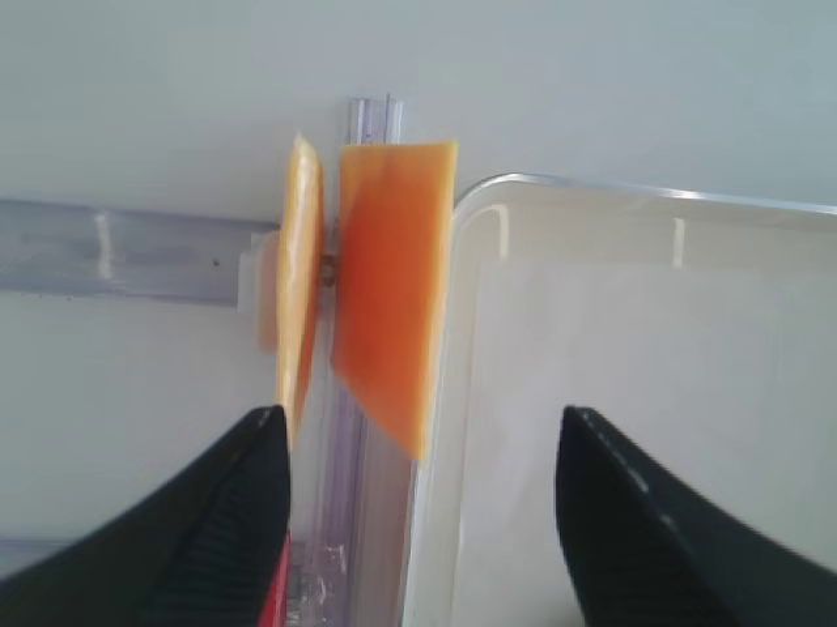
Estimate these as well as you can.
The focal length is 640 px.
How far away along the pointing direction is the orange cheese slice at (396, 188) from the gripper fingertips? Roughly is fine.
About 8 centimeters, forward only.
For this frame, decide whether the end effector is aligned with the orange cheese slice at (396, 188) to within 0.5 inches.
no
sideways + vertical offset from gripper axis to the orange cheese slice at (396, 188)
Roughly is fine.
You'd move 1 centimeter to the left and 3 centimeters up.
